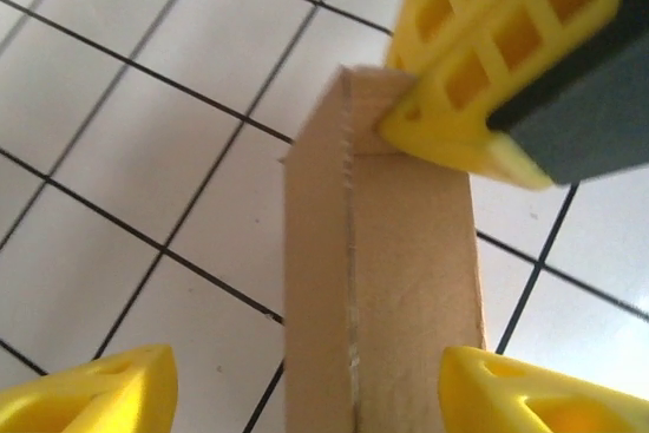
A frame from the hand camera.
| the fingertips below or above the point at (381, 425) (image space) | above |
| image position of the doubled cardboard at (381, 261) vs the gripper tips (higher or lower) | higher |
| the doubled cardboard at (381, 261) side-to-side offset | 20 millimetres to the right |
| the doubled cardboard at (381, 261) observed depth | 126 millimetres |
